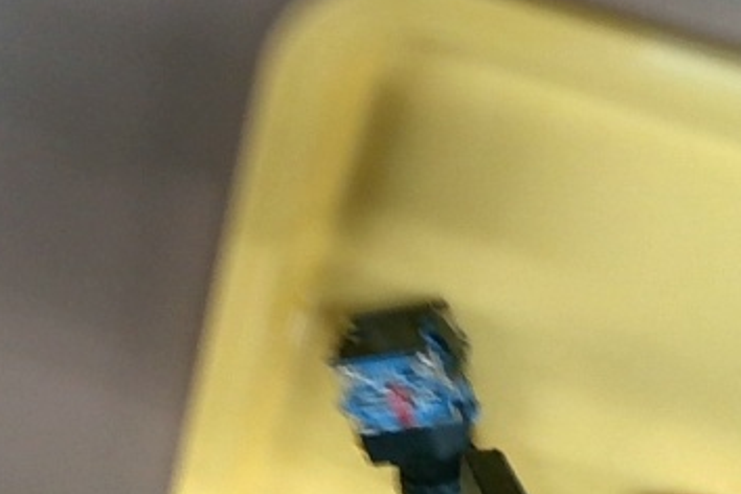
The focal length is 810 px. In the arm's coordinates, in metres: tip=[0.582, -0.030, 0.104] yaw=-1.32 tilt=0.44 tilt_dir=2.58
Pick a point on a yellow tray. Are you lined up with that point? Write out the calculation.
Yellow tray: at (679, 239)
Spot straight below the gripper: (349, 226)
Gap right in the image: about 0.095 m
Gap up in the image: about 0.010 m
Image right, in the arm's axes = (cos(yaw), sin(yaw)) = (cos(-1.32), sin(-1.32)) = (0.248, -0.969)
Image up, in the arm's axes = (-sin(yaw), cos(yaw)) = (0.969, 0.248)
Move = gap right * image right + gap up * image up = 0.095 * (0.248, -0.969) + 0.010 * (0.969, 0.248) = (0.033, -0.090) m
Target = tip + move = (0.582, -0.030) + (0.033, -0.090) = (0.615, -0.120) m
Length of the move = sqrt(0.033^2 + (-0.090)^2) = 0.096 m
Lined up (within 0.02 m)? 0.096 >= 0.02, so no
